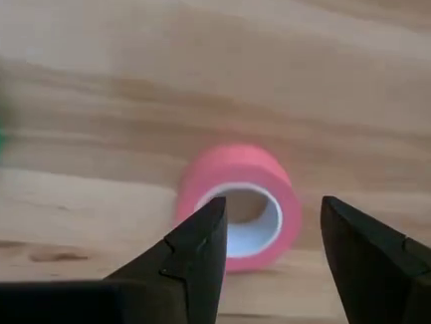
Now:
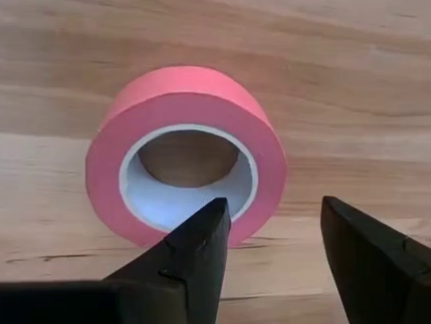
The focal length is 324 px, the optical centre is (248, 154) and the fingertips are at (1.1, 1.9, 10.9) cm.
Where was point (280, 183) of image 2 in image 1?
[297, 224]
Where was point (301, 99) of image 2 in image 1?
[314, 168]
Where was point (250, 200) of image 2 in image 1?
[274, 236]
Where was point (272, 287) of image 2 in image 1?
[285, 309]
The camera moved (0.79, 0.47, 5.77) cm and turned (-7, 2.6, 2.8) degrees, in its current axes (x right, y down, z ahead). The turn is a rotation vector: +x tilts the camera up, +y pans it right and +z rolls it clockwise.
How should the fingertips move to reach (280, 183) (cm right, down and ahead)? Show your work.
In image 1: (297, 224)
Lens distortion: small
Corrected for the turn = (297, 224) rotated by (7, -2.6, -2.8) degrees = (284, 181)
Parallax in x = 284 - 280 = 4 px, too small to triangulate
Estimated depth ≈ 11.1 cm
Right of the camera = (x - centre x) * depth / focal length = (280 - 248) * 11.1 / 324 = 1.1 cm
Down from the camera = (y - centre y) * depth / focal length = (183 - 154) * 11.1 / 324 = 1.0 cm
From the fingertips = (right, down, depth) - fingertips = (1.1, 1.0, 11.1) - (1.1, 1.9, 10.9) = (0.0, -0.9, 0.2) cm
Between the fingers? yes
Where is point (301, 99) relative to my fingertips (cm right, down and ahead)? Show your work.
In image 1: (314, 168)
Lens distortion: small
Corrected for the turn = (314, 168) rotated by (7, -2.6, -2.8) degrees = (299, 126)
Parallax in y = 126 - 99 = 27 px
Pixels from centre = 126 - 154 = -28 px
Depth = (focal length * move down - pixels from centre * move ahead) / parallax = (324 * 0.47 - (-28) * 5.77) / 27 = (152.28 - (-161.56)) / 27 = 313.84 / 27 = 11.6 cm
Right of the camera = (x - centre x) * depth / focal length = (301 - 248) * 11.6 / 324 = 1.9 cm
Down from the camera = (y - centre y) * depth / focal length = (99 - 154) * 11.6 / 324 = -2.0 cm
From the fingertips = (right, down, depth) - fingertips = (1.9, -2.0, 11.6) - (1.1, 1.9, 10.9) = (0.8, -3.9, 0.7) cm
Between the fingers? no
